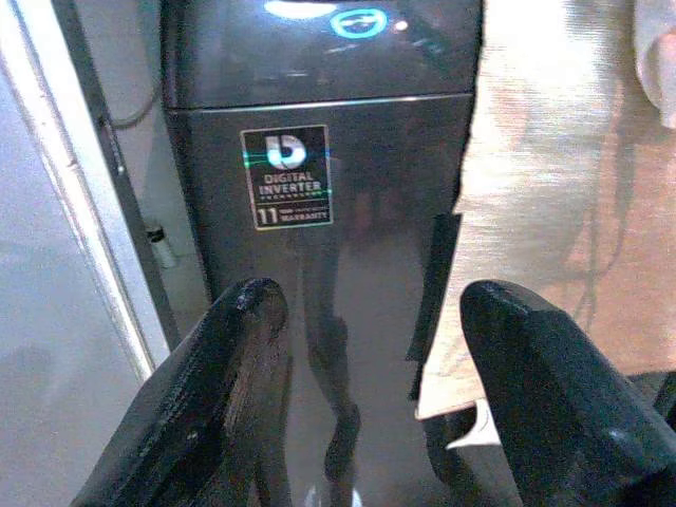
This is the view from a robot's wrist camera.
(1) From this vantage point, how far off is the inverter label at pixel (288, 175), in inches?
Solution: 10.4
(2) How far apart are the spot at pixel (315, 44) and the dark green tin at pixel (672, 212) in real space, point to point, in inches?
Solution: can't see any dark green tin
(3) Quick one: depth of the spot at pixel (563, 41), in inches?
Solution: 9.4
